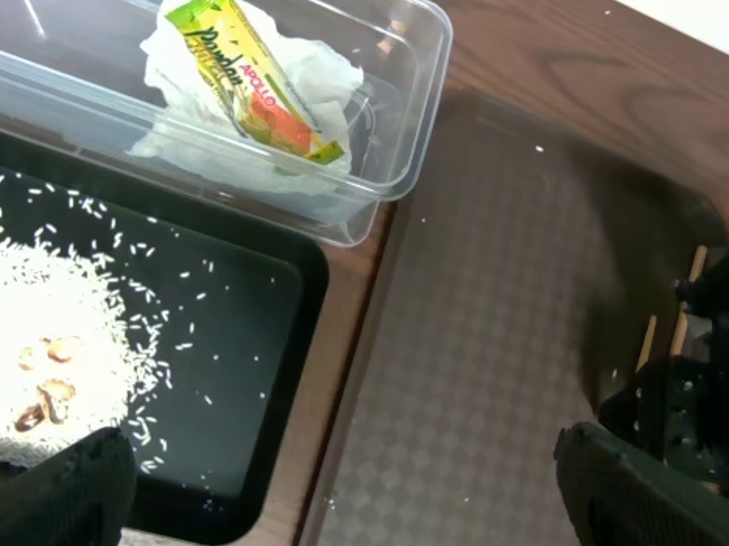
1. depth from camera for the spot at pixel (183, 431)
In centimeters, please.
About 31.3 centimeters
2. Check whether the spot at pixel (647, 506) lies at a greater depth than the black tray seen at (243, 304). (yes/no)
No
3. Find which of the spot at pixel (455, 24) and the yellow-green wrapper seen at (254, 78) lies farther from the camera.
The spot at pixel (455, 24)
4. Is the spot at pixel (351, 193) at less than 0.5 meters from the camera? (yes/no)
Yes
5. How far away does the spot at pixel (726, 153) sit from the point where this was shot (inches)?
About 19.7 inches
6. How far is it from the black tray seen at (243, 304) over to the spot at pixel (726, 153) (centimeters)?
About 48.1 centimeters
